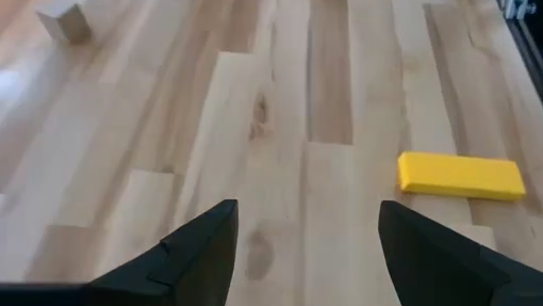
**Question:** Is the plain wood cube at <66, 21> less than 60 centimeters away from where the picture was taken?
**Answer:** Yes.

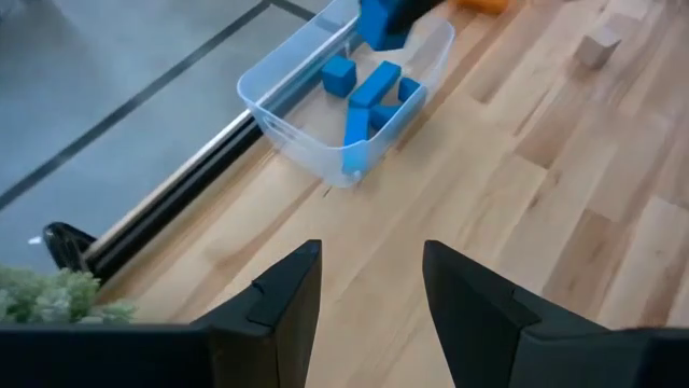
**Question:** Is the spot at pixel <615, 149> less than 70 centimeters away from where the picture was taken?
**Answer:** Yes.

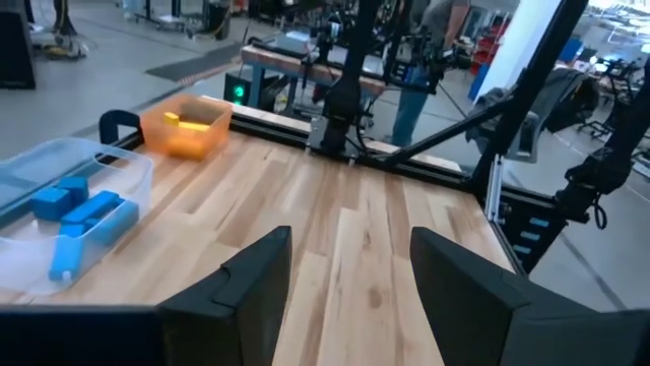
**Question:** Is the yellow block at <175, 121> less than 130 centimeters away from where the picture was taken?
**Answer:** Yes.

